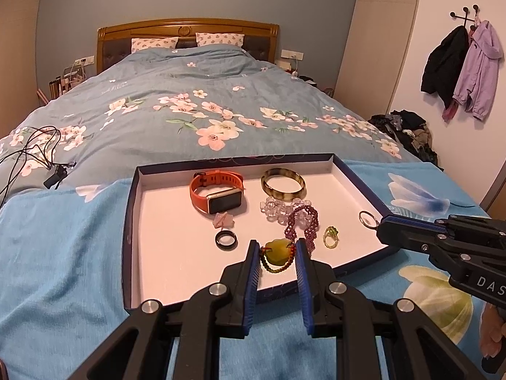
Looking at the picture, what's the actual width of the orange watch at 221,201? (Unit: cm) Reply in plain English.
A grasp on the orange watch at 221,201 requires a jaw opening of about 6.2 cm.
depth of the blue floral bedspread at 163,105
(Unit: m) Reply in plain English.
The blue floral bedspread at 163,105 sits 0.564 m from the camera.
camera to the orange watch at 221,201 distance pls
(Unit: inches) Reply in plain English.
From the lens, the orange watch at 221,201 is about 9.6 in away.
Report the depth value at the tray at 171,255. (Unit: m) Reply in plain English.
Along the camera's viewing axis, the tray at 171,255 is 0.195 m out.
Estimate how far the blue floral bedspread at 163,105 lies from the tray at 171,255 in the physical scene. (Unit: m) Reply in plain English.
From the tray at 171,255 to the blue floral bedspread at 163,105 it is 0.531 m.
